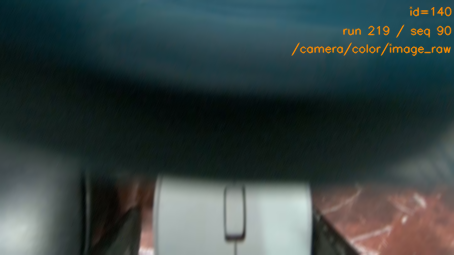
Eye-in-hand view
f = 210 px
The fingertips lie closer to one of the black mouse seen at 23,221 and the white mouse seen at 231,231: the white mouse.
